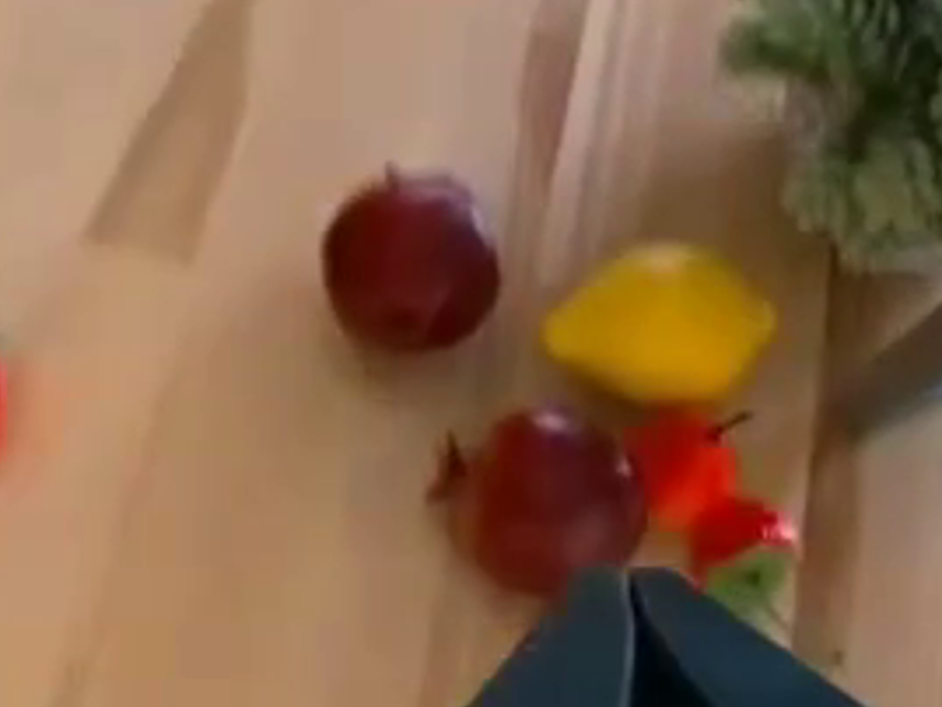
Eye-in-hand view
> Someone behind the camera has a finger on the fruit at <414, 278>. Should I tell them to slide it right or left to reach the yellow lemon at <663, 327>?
right
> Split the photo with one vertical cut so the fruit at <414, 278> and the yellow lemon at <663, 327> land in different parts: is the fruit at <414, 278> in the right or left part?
left
